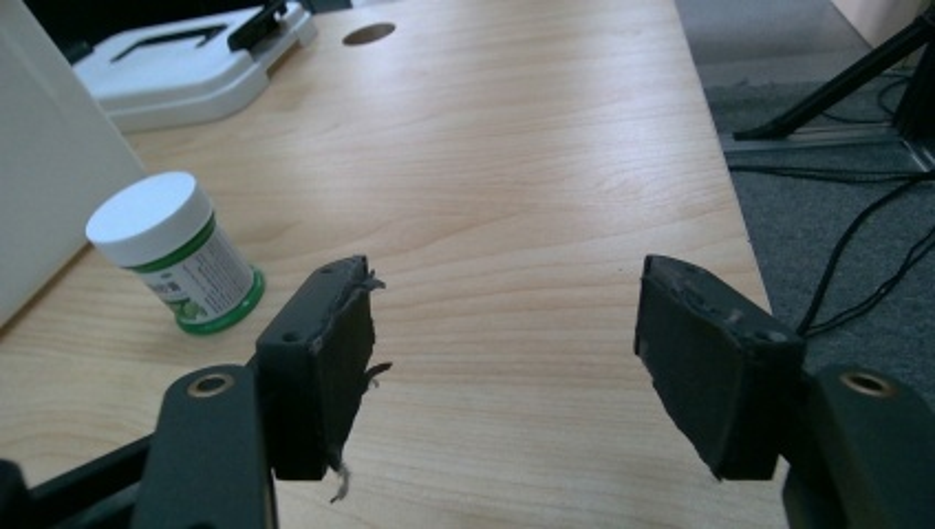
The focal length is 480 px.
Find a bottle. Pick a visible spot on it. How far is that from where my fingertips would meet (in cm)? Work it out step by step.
Where the fingertips would meet: at (504, 301), depth ≈ 11.2 cm
Bottle: at (153, 230), depth ≈ 16.4 cm
Forward = object depth - fingertip depth = 16.4 - 11.2 = 5.2 cm
Right of the fingertips ≈ -11.6 cm
Down from the fingertips ≈ -2.0 cm
Distance = √(forward² + right² + down²) = √(5.2² + (-11.6)² + (-2.0)²) = 12.9 cm
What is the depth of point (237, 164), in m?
0.303
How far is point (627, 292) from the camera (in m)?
0.170
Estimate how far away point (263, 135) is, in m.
0.325
